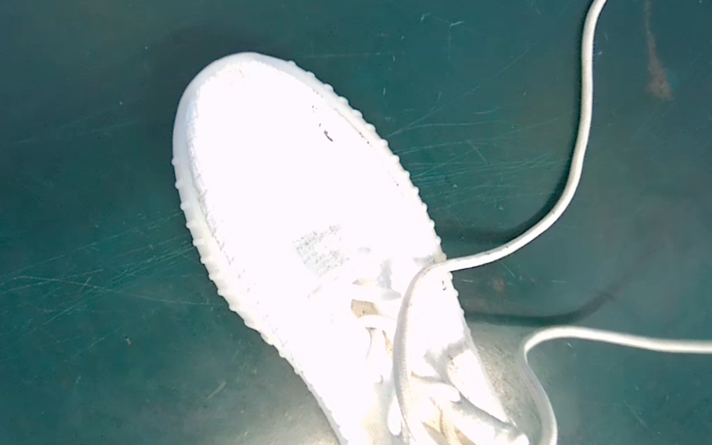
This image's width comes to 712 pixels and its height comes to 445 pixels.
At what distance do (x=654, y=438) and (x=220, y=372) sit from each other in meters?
0.242

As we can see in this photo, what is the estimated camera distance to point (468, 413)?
17.0cm

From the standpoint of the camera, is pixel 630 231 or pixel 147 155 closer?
pixel 147 155

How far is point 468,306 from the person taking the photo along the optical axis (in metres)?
0.245

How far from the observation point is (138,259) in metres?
0.201

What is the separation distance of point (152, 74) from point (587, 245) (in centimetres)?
23.1

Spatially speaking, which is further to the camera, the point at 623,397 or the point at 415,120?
the point at 623,397

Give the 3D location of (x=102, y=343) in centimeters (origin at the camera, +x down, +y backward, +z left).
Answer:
(4.9, -19.7, 11.0)

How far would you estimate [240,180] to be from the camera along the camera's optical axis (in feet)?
0.592

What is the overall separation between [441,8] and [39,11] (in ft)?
0.589

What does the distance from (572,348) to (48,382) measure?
0.255 meters

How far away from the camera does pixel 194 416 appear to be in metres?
0.209

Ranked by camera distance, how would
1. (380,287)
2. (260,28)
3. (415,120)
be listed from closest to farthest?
(380,287) → (260,28) → (415,120)

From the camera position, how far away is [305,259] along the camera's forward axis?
0.607ft

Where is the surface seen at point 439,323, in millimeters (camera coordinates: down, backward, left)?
(40, -203, -34)

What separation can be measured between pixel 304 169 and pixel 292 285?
4.3 cm

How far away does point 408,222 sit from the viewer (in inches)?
8.18

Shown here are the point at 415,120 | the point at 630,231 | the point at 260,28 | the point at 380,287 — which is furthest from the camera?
the point at 630,231

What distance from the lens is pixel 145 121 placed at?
0.200 m

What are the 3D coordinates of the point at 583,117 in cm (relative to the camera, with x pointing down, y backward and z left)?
(-5.1, -26.0, -11.7)

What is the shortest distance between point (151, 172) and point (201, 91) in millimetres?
46

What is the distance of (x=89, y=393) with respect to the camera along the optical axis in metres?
0.196

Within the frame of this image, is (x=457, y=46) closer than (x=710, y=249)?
Yes
